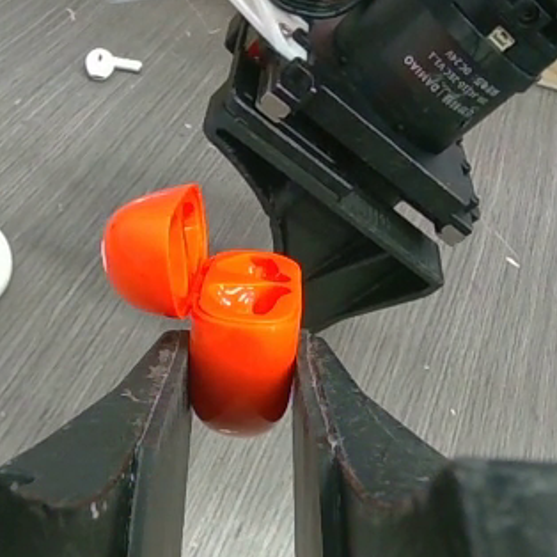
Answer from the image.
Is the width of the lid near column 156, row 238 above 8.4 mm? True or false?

true

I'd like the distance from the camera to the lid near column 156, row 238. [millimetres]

125 mm

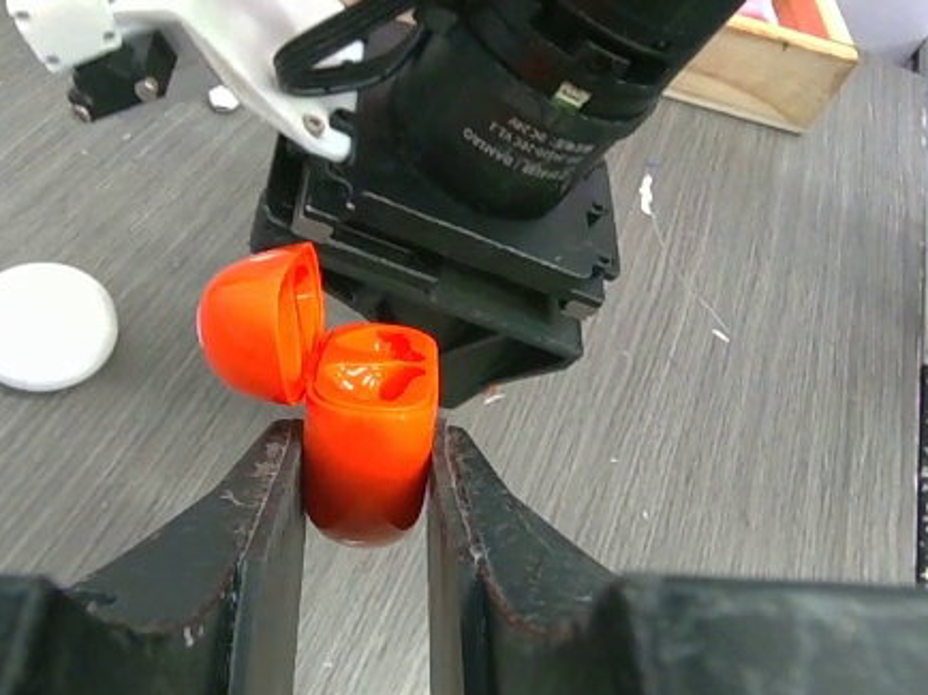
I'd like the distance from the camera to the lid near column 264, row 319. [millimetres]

123 mm

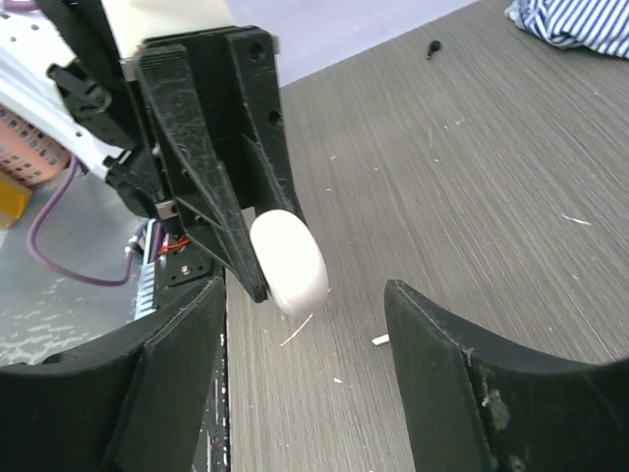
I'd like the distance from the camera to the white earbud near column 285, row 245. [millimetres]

157 mm

